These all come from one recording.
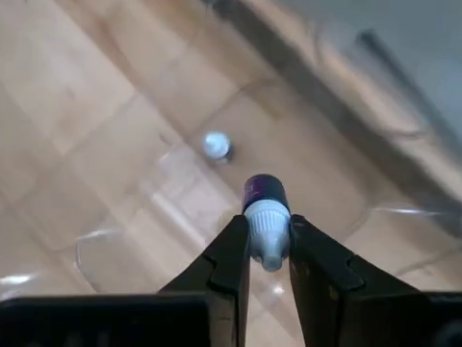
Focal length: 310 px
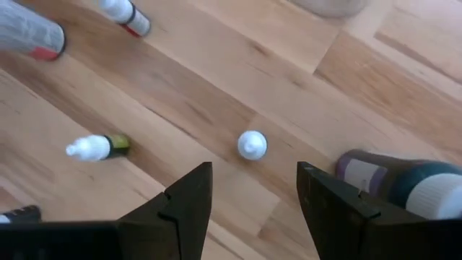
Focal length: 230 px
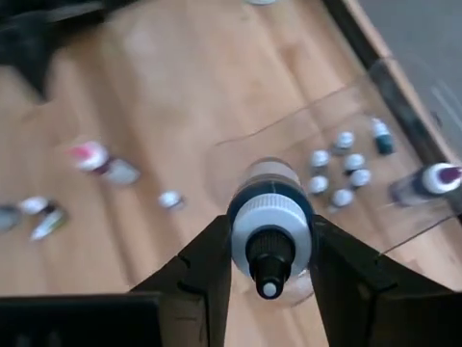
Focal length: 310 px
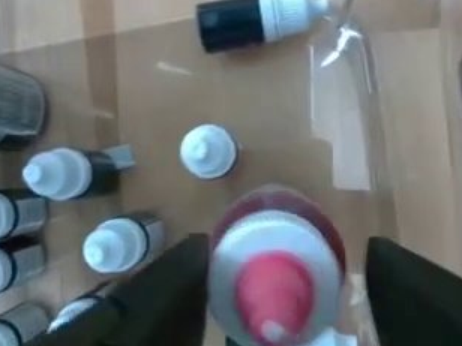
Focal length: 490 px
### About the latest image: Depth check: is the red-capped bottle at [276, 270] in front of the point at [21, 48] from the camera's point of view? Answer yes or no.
Yes

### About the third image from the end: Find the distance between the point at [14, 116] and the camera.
20.5cm

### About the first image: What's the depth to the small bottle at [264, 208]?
10.6cm

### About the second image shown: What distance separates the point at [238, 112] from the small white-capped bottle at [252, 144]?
5.0cm

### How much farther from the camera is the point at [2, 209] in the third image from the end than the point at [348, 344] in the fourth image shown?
2.7cm

